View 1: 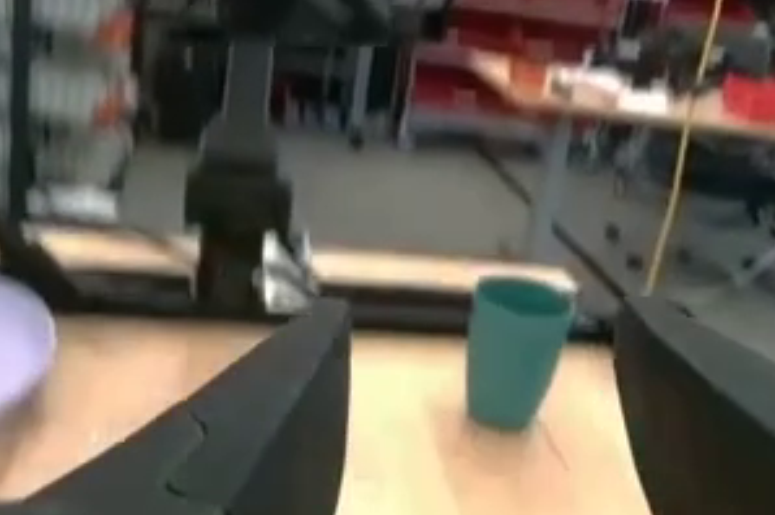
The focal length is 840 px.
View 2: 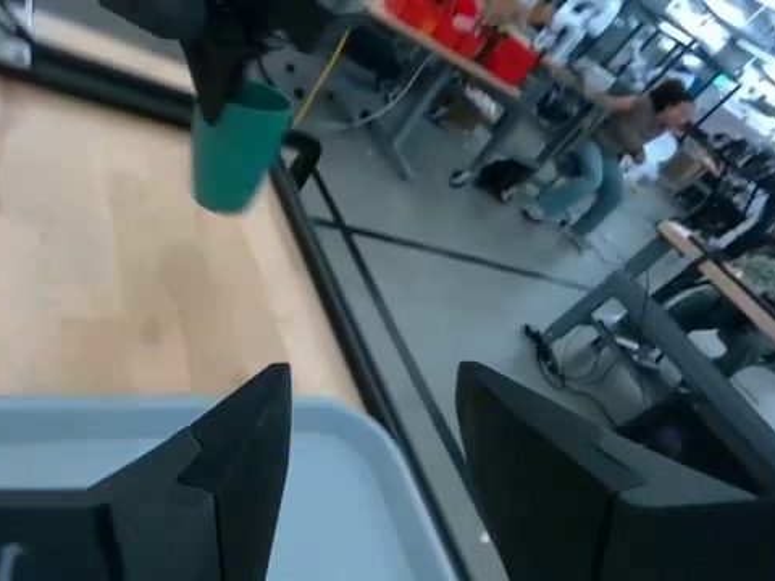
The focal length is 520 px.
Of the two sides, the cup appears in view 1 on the right.
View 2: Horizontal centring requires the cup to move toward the right.
